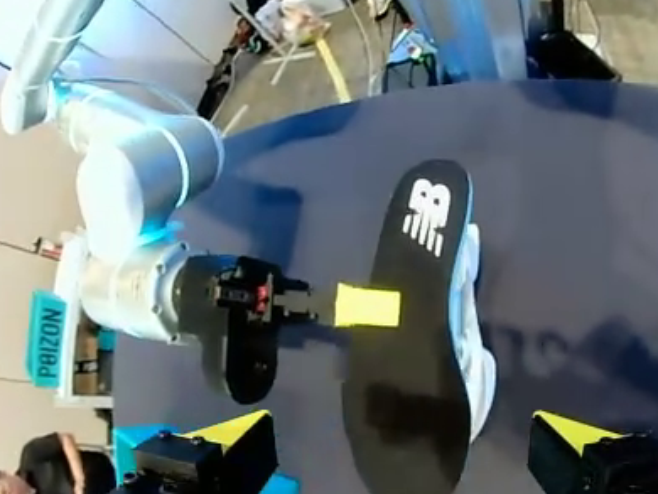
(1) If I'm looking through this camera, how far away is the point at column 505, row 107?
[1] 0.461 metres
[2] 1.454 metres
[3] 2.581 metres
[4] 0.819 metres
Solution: [1]
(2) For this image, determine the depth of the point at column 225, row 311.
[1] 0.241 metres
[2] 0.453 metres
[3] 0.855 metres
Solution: [1]
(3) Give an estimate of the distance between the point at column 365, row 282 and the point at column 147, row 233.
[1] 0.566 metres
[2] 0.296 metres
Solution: [2]
